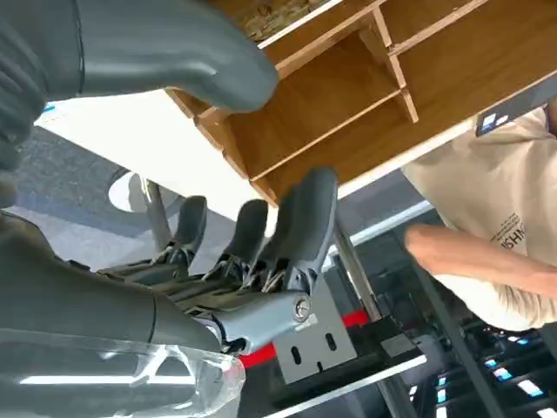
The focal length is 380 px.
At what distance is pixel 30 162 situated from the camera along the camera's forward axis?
1311mm

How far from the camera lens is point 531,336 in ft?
9.739

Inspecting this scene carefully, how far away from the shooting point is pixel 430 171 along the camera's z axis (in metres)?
0.873

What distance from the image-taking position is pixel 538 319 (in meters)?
0.736

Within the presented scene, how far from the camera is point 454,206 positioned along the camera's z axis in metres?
0.835

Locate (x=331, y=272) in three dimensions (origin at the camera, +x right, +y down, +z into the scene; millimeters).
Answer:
(496, 599, 3582)

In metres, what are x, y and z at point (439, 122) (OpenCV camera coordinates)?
(0.094, -0.051, 0.222)

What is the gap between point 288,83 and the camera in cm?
24.0

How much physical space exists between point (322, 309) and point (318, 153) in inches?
34.54

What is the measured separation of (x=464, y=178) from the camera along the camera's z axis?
818 mm

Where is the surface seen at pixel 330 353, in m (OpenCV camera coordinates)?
(0.136, 0.381, 0.994)

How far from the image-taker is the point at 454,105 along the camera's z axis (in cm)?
22.2

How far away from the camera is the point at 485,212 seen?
79.9 centimetres
